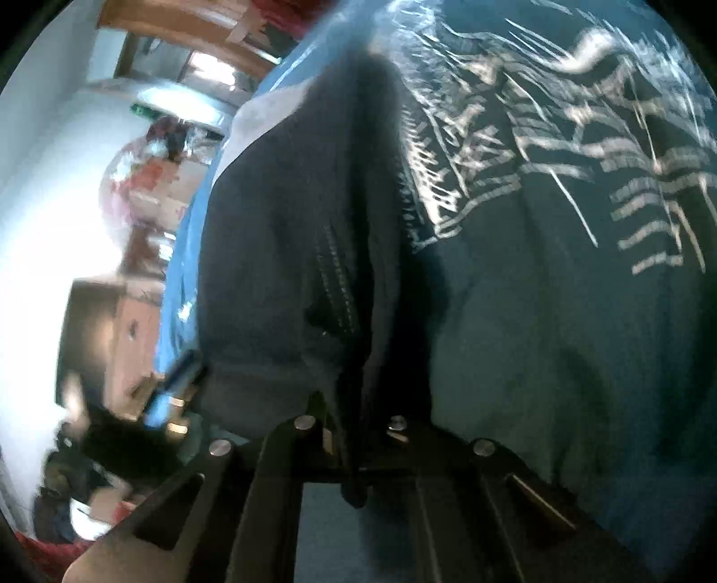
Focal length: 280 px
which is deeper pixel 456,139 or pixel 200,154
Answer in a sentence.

Of pixel 456,139 and pixel 200,154, the camera is farther from pixel 200,154.

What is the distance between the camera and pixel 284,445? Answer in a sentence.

Pixel 284,445 is at a depth of 2.8 inches.

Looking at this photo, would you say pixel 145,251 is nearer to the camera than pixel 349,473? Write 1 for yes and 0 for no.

0

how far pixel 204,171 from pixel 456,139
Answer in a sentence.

distance from pixel 204,171 to pixel 456,139 is roughly 79.4 inches

